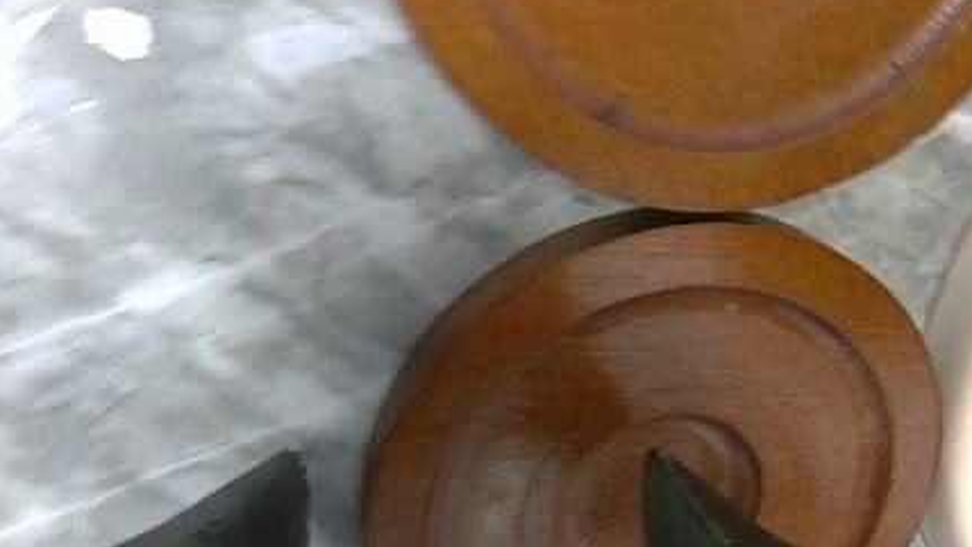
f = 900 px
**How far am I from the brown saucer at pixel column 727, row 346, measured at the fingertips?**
1.9 inches in a straight line.

